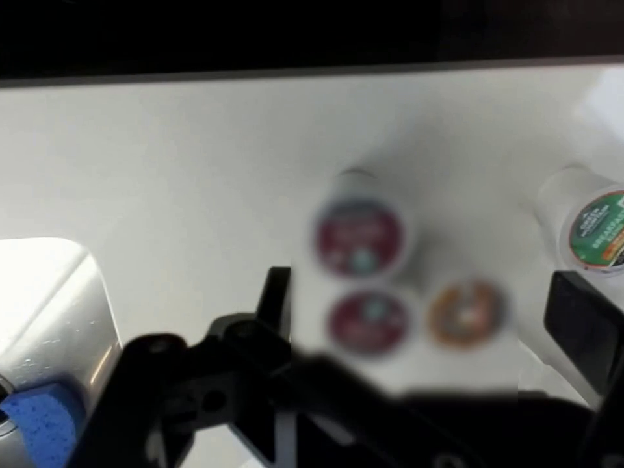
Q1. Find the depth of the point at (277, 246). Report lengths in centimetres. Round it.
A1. 27 centimetres

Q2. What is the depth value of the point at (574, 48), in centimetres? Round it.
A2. 104 centimetres

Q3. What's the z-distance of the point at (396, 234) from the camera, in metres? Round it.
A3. 0.22 metres

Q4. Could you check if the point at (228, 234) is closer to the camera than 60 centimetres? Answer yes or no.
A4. Yes

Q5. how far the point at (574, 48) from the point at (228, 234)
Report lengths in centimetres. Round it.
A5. 107 centimetres

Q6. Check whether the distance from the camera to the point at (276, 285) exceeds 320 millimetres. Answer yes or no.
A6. No

